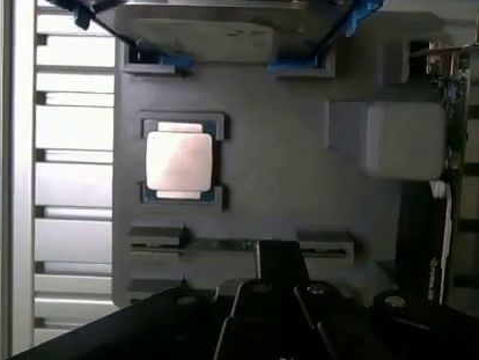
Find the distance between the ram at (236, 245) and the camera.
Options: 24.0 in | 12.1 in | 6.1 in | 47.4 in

12.1 in

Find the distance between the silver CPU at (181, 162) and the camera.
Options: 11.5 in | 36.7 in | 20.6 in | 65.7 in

11.5 in

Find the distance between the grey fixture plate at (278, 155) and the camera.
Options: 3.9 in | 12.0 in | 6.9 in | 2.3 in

12.0 in

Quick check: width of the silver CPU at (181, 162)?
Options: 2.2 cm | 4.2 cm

4.2 cm

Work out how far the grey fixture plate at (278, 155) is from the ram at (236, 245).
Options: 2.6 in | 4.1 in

2.6 in

